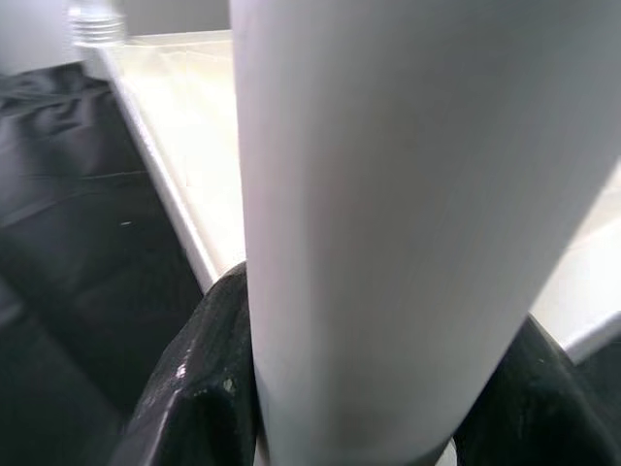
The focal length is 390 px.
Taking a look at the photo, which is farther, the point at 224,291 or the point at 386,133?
the point at 224,291

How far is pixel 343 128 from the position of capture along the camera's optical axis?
0.047 metres

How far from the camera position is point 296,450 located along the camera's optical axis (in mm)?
63

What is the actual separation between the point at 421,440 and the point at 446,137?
0.046 meters

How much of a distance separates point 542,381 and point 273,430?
0.138 ft

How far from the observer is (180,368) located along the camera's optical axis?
0.189ft

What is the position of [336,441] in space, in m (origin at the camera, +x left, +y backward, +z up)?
(-0.004, -0.059, -0.033)

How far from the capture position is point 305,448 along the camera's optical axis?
0.062 m

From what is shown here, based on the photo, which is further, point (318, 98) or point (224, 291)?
point (224, 291)

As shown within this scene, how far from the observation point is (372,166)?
0.049 m

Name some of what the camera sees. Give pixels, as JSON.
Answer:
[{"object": "white tube", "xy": [408, 214]}]

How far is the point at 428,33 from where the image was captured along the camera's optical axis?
0.040 meters

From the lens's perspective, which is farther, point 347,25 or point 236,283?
point 236,283

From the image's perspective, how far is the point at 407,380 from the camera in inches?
2.14

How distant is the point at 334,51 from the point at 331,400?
0.152 ft

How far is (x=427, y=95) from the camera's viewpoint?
4.4 centimetres

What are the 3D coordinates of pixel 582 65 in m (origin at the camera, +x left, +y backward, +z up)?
(-0.029, -0.042, 0.017)
